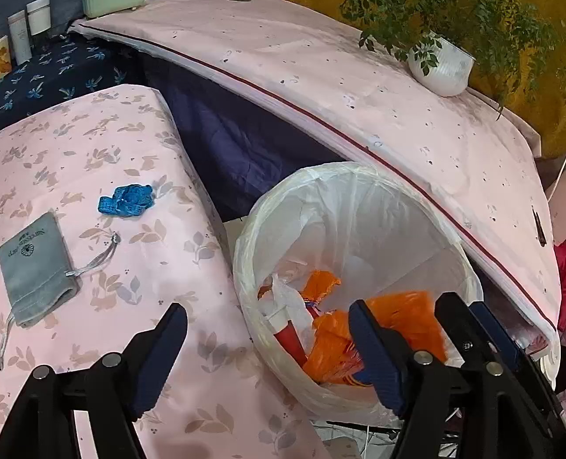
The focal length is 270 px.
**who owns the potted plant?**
can't tell from a photo

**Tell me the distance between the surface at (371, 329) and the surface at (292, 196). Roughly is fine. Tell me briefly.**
It comes to 186 mm.

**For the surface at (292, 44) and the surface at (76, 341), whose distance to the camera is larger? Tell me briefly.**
The surface at (292, 44), by depth.

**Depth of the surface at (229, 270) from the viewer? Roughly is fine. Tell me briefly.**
Estimated at 217 mm.

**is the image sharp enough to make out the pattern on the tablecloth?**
Yes, the leaf print is clear enough to see.

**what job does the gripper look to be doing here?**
clearing rubbish into a bin

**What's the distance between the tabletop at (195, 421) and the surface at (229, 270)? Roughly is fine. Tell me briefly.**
Best guess: 124 mm.

